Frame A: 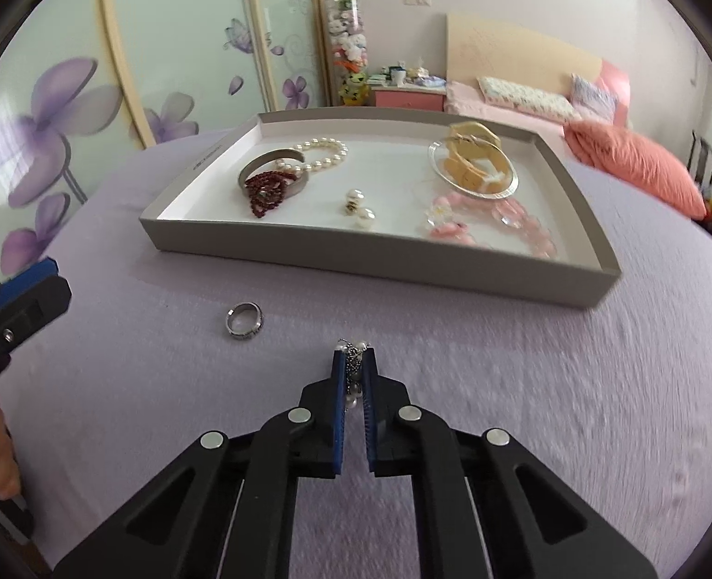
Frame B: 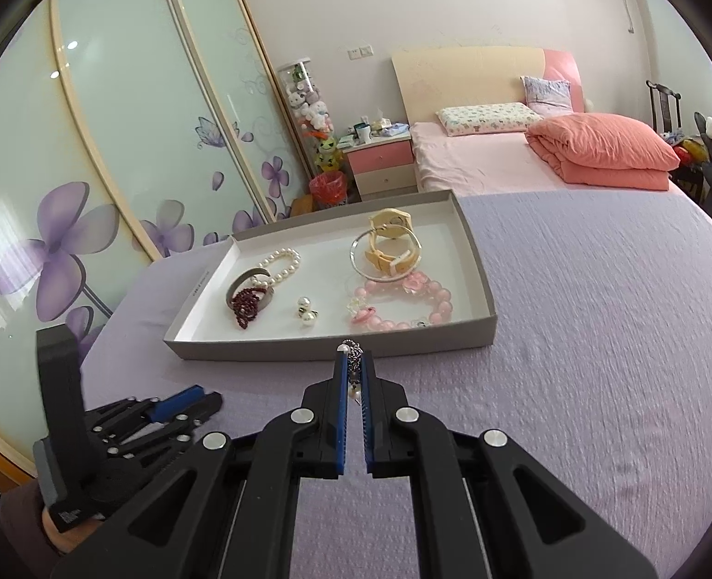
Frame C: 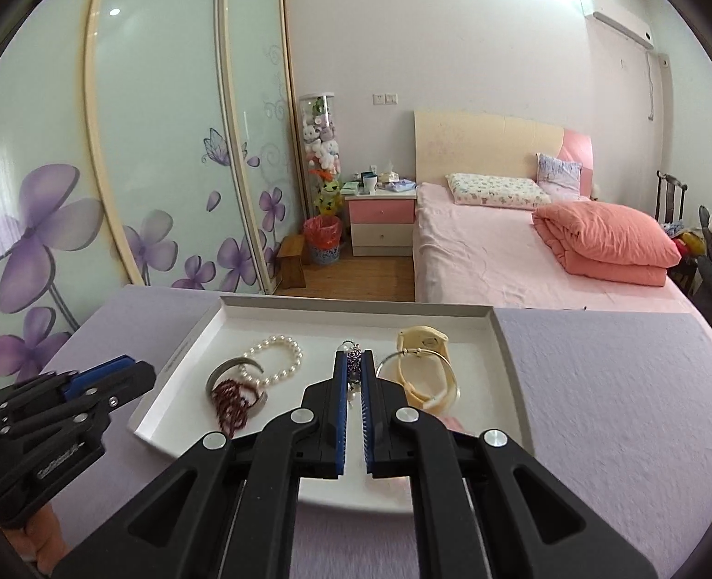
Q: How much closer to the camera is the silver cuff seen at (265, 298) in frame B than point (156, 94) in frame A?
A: 0.282 m
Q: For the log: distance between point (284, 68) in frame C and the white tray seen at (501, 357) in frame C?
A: 2.239 m
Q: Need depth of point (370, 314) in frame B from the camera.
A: 0.238 m
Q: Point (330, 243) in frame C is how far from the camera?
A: 1.888 m
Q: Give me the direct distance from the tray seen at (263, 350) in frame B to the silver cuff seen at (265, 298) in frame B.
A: 0.088 m
